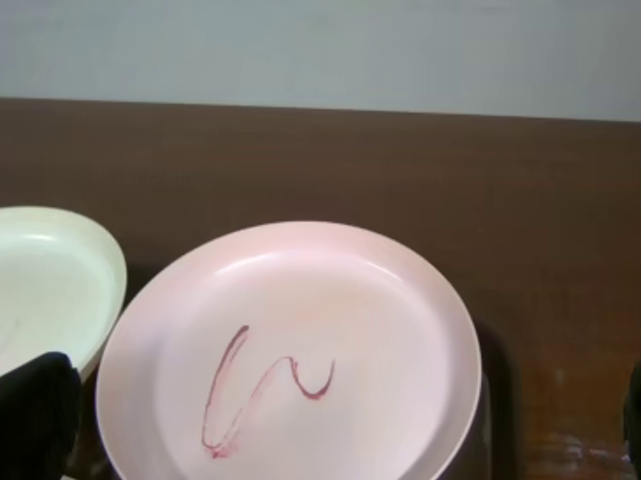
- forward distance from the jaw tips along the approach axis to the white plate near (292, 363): 15.4 centimetres
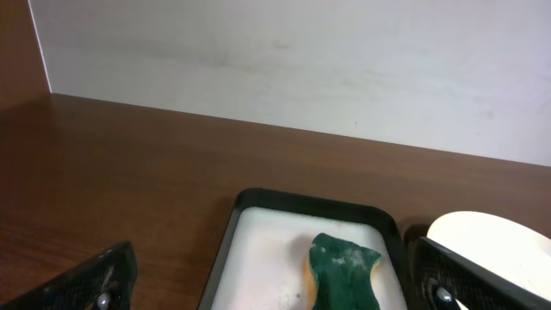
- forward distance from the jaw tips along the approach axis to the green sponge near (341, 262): 12.3 centimetres
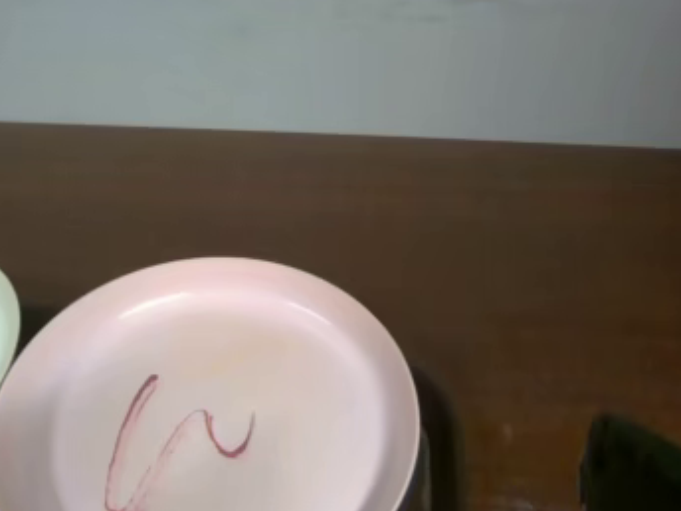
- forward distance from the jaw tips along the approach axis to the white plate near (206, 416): 15.4 centimetres
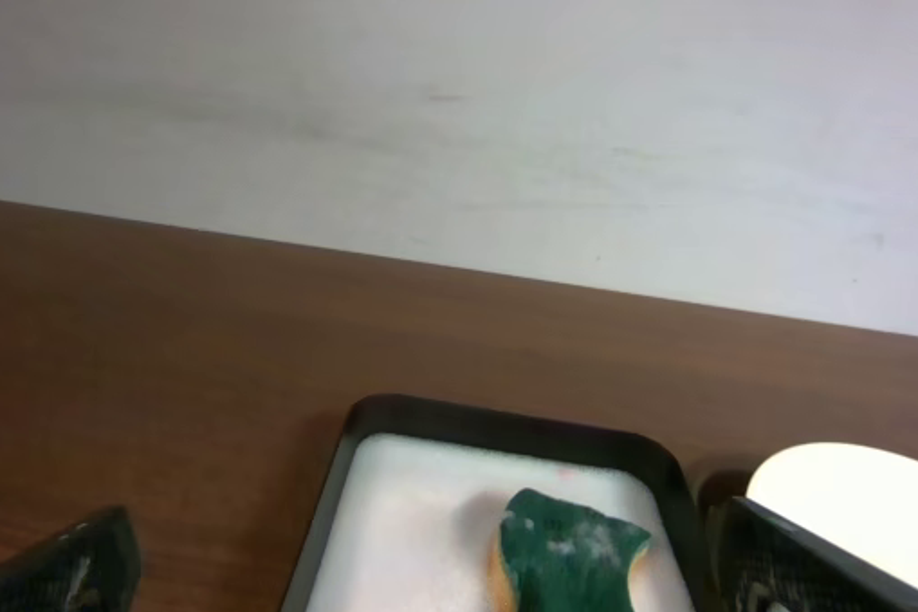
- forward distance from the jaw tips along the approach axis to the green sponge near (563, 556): 11.9 centimetres
